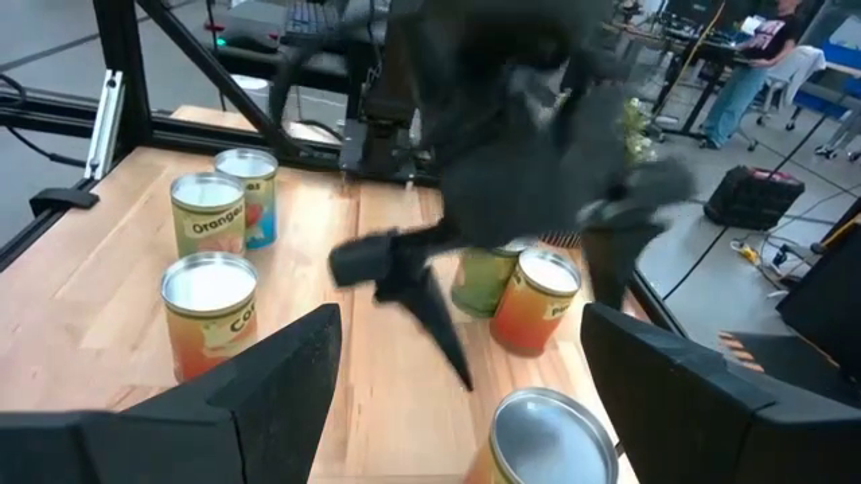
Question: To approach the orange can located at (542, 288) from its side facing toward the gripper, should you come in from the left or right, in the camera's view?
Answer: left

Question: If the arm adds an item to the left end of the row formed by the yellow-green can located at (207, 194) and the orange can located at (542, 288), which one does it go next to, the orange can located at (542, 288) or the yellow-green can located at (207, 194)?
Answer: the yellow-green can

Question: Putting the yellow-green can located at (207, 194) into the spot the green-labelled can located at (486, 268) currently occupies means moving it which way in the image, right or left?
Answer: right

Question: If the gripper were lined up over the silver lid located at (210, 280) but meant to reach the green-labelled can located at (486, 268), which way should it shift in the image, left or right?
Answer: right

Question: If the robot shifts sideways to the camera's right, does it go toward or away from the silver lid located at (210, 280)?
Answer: away from

